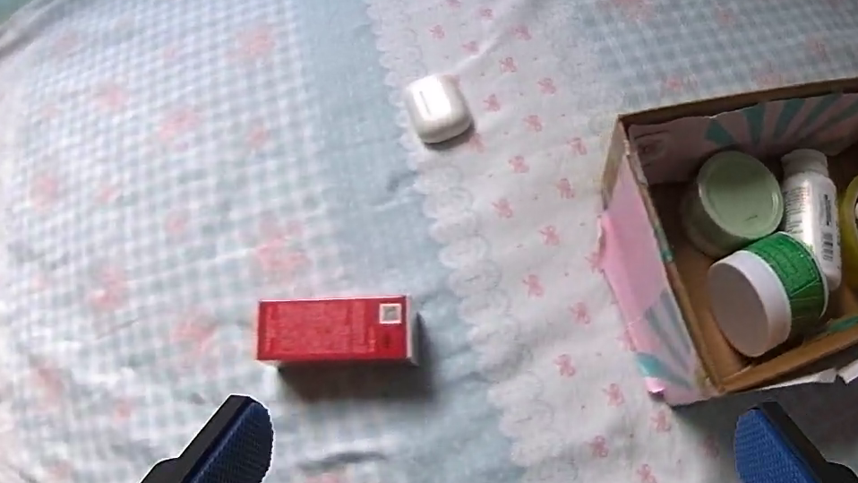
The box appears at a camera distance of 282 mm.
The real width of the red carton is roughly 43 mm.
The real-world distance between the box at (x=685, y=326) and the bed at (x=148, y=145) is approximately 467 mm.
